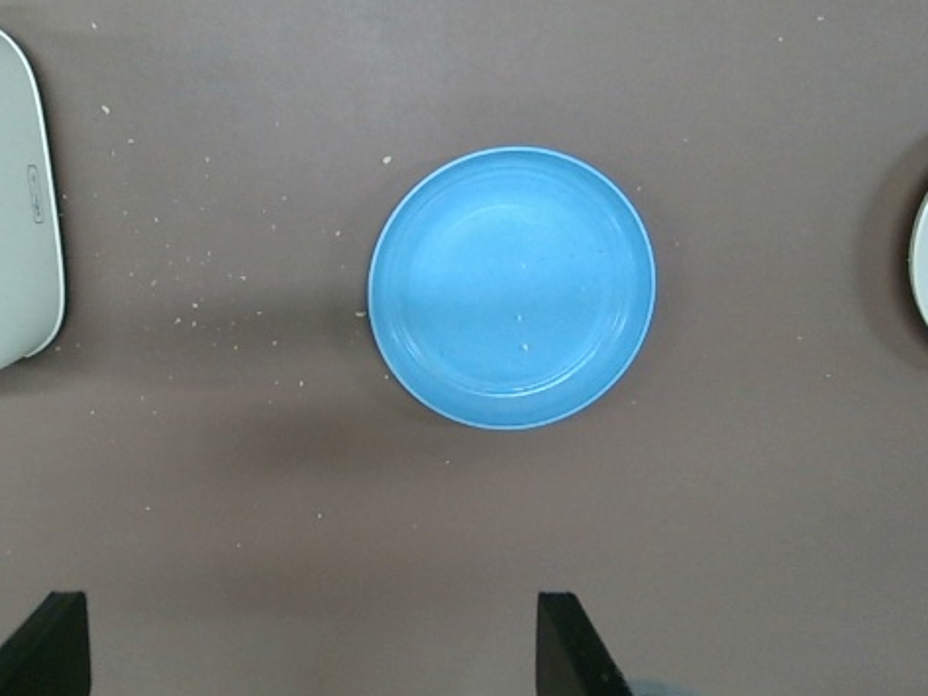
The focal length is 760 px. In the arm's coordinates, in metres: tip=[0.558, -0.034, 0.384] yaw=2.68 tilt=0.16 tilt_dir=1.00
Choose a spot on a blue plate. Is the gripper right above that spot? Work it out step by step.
Blue plate: pixel (511, 267)
Going straight down, the gripper lands at: (357, 275)
Offset right in the image ≈ 0.109 m
Offset up in the image ≈ 0.004 m
Image right, in the arm's axes = (cos(yaw), sin(yaw)) = (cos(2.68), sin(2.68)) = (-0.895, 0.445)
Image up, in the arm's axes = (-sin(yaw), cos(yaw)) = (-0.445, -0.895)
Move = offset right × image right + offset up × image up = 0.109 × (-0.895, 0.445) + 0.004 × (-0.445, -0.895) = (-0.099, 0.045) m
Target = tip + move = (0.558, -0.034) + (-0.099, 0.045) = (0.459, 0.011) m
Distance to move = √((-0.099)² + 0.045²) = 0.109 m
Lined up (within 0.02 m)? 0.109 ≥ 0.02, so no
